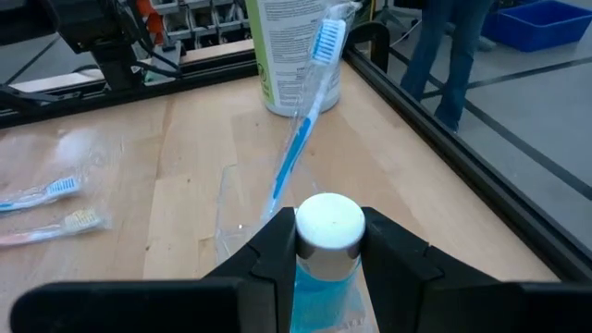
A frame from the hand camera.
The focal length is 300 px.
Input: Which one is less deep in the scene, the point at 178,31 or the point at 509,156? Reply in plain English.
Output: Looks like the point at 509,156.
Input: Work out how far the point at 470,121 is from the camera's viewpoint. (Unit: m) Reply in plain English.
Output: That's 1.72m.
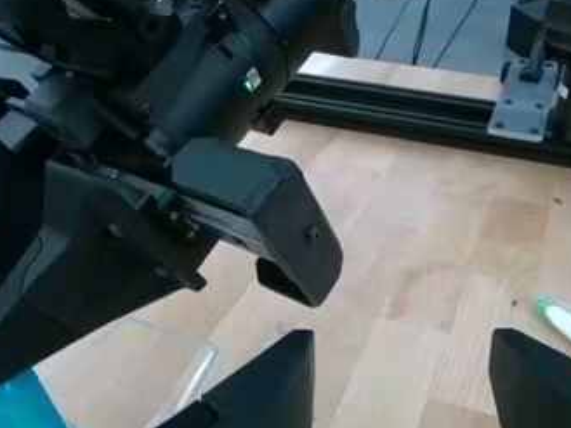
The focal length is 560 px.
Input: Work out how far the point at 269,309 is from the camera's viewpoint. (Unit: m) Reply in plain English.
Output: That's 0.37m.
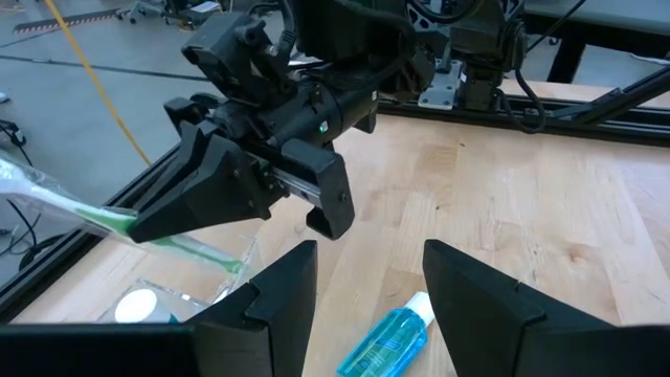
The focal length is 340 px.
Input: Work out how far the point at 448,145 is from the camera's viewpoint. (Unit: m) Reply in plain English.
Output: That's 0.45m.
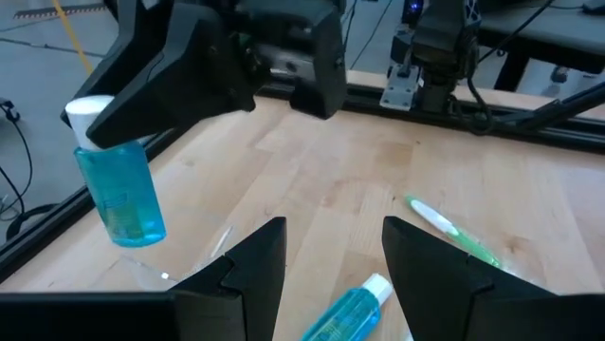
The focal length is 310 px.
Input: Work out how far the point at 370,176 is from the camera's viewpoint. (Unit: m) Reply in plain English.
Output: That's 0.40m.
